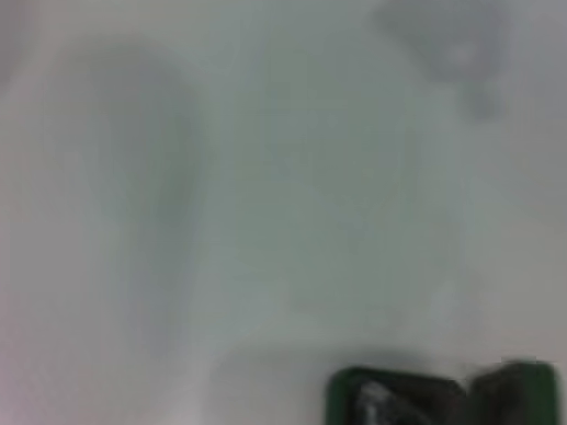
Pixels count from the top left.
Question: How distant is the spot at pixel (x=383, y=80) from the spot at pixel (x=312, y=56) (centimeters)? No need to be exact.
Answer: Around 4 centimeters.

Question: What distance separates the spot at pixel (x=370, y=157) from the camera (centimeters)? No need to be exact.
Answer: Around 33 centimeters.

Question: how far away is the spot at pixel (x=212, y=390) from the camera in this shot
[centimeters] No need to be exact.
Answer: Around 27 centimeters.

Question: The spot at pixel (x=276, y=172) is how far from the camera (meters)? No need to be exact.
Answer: Around 0.31 meters.

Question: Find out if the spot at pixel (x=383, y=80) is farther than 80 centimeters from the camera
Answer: No.

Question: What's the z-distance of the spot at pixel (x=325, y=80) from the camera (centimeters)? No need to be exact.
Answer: Around 34 centimeters.

